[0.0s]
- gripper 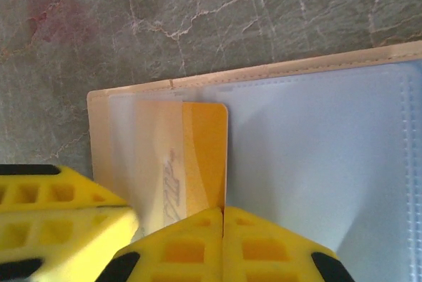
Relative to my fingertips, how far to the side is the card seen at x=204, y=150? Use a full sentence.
In the left-right direction, the card seen at x=204, y=150 is displaced from the claw by 0.008 m to the left.
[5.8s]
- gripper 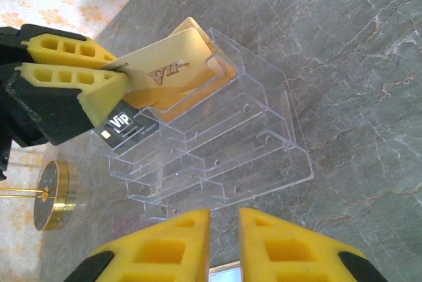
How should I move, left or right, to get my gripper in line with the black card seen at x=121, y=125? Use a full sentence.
To line up with the black card seen at x=121, y=125, the gripper must shift left.
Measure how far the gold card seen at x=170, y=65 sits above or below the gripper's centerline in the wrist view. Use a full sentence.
According to the wrist camera, the gold card seen at x=170, y=65 sits relative to the claw's center line at 0.016 m up.
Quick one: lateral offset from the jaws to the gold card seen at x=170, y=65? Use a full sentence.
The sideways correction needed to align the end effector with the gold card seen at x=170, y=65 is 0.040 m to the left.
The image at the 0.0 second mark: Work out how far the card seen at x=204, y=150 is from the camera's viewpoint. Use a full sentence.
The card seen at x=204, y=150 appears at a camera distance of 0.102 m.
